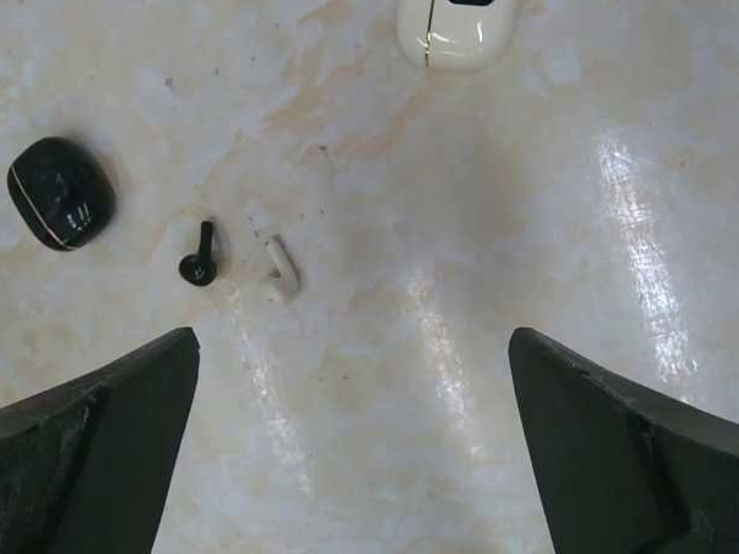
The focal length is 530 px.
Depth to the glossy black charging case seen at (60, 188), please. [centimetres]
24.9
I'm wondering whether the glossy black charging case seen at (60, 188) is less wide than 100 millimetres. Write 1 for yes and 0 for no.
1
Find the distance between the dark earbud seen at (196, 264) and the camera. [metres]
0.253
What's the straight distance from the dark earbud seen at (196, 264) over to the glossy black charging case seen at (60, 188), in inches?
2.9
